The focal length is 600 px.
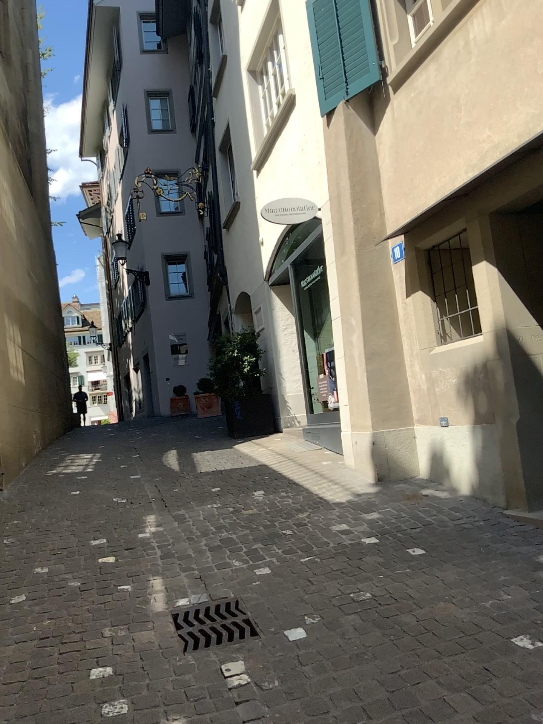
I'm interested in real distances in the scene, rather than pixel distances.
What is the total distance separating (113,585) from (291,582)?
1054mm

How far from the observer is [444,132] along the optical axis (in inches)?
185

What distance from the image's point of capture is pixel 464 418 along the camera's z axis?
473 cm

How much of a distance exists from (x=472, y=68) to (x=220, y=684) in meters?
4.27

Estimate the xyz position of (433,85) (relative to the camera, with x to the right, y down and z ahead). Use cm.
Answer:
(130, -223, 490)

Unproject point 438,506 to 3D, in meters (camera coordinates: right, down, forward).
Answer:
(1.24, 1.09, 4.50)

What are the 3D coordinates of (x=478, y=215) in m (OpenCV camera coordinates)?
(1.53, -1.08, 4.48)

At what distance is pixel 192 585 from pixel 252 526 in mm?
1028

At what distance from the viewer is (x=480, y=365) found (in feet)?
14.7

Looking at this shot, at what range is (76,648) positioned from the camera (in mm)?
2818

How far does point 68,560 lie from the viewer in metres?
4.00

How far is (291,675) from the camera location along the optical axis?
8.14 ft

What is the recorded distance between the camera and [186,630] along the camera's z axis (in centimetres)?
294

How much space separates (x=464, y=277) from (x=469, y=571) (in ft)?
7.86

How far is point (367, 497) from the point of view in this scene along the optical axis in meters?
4.97

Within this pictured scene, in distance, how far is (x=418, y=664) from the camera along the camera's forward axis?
8.00 feet

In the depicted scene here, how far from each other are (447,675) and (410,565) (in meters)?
1.10
